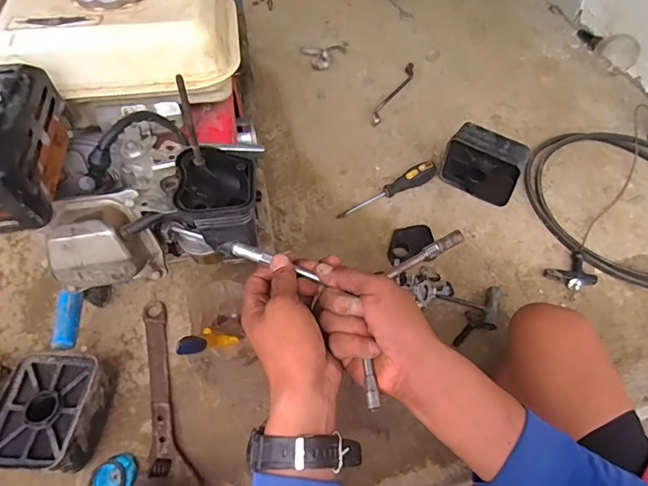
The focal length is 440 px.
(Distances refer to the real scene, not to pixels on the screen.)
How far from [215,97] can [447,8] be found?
0.91 metres

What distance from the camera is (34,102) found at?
1.230 feet

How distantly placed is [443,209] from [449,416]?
19.22 inches

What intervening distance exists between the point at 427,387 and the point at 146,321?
0.48 meters

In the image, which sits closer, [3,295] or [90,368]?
[90,368]

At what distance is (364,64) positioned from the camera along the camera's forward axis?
39.62 inches

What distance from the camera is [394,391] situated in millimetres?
353

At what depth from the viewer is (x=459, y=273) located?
703 mm

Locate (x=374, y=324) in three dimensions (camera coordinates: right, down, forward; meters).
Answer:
(0.043, 0.067, 0.362)

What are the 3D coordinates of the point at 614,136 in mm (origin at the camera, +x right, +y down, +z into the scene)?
(593, -217, 866)

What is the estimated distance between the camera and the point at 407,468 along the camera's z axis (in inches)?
21.96

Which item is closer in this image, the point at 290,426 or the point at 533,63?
the point at 290,426

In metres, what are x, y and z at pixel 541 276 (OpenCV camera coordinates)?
(0.356, 0.054, 0.699)

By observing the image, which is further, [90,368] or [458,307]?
[458,307]

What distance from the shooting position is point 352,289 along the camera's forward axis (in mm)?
384

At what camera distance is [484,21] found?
1.10m

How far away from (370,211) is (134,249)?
44.6 cm

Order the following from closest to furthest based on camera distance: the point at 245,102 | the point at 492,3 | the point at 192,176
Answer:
the point at 192,176, the point at 245,102, the point at 492,3

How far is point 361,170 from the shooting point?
33.00 inches

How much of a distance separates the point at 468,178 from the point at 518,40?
1.783 ft

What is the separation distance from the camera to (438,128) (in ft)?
2.88

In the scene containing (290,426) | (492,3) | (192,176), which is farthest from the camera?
(492,3)

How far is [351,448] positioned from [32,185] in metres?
0.32
